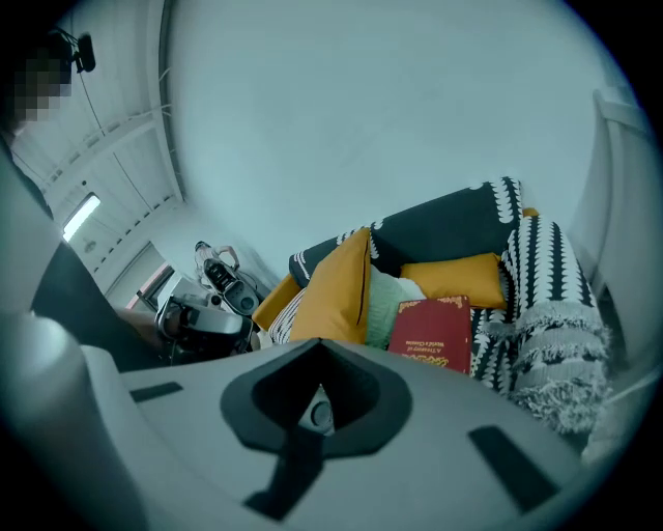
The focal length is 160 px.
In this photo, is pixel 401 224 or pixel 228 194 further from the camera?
pixel 228 194

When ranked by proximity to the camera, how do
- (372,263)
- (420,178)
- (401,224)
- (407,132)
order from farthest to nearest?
(372,263), (401,224), (420,178), (407,132)

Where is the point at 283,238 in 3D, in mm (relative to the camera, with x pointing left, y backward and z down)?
(334, -1271, -227)

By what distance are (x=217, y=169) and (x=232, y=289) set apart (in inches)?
51.57

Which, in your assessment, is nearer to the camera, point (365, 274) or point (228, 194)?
point (365, 274)

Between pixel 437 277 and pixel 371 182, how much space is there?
43.2 centimetres

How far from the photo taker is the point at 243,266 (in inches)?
102.77

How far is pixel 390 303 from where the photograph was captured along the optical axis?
44.7cm

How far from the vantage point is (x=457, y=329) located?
0.781 feet

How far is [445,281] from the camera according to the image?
411 millimetres

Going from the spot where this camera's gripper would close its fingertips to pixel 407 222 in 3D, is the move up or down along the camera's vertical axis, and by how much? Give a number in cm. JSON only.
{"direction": "up", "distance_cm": 21.5}

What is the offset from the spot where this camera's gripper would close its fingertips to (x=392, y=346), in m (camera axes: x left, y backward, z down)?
(-0.166, -0.214, 0.136)

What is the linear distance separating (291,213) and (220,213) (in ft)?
4.52

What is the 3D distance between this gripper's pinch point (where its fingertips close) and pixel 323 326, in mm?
362

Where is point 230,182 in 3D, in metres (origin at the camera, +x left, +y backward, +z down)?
(0.804, -1.145, -0.721)

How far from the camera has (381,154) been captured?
46.6 centimetres

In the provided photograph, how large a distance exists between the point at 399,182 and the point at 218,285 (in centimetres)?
204.7

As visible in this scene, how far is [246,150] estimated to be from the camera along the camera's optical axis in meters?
0.80

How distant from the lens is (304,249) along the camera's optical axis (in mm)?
1217

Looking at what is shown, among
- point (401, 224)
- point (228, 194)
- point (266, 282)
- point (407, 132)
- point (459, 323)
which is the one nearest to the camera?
point (459, 323)

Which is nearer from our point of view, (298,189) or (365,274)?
(365,274)

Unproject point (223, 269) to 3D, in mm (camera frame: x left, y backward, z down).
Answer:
(1250, -1760, 49)

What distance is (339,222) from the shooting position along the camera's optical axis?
82.2 cm

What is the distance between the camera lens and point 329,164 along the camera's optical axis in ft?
2.00

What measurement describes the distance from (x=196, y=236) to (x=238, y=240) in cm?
131.6

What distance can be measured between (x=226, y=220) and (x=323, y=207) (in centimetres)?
160.2

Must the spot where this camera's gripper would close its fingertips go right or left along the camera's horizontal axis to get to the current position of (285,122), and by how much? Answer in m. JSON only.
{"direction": "left", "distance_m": 0.165}
